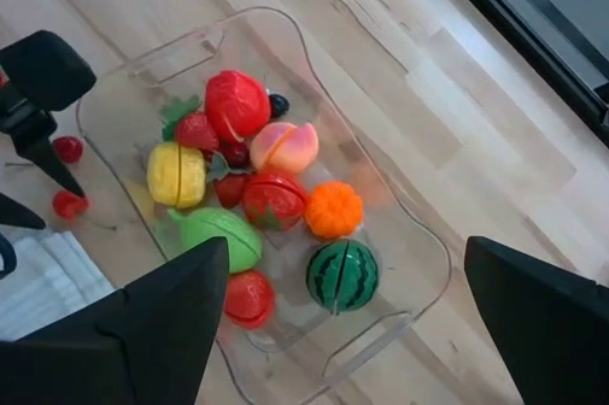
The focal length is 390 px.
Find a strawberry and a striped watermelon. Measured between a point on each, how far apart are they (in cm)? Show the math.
Strawberry: pixel (230, 186), depth ≈ 32.8 cm
Striped watermelon: pixel (343, 271), depth ≈ 30.9 cm
Gap across the image ≈ 11.4 cm
Depth gap = 32.8 − 30.9 = 1.9 cm
Total distance = √(gap across the image² + depth gap²) = √(11.4² + 1.9²) = 11.6 cm
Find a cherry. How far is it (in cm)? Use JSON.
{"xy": [66, 145], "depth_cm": 33.3}
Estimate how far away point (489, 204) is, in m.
0.411
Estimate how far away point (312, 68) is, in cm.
40.8
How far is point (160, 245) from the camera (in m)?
0.346
